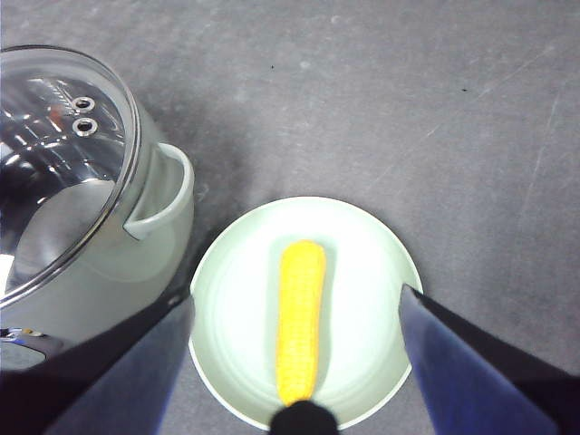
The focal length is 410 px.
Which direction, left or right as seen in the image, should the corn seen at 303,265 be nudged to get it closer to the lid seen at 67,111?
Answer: left
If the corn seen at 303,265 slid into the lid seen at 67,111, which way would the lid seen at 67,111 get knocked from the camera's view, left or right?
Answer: left
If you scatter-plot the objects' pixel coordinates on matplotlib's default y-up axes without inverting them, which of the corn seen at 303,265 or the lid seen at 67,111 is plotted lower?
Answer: the lid
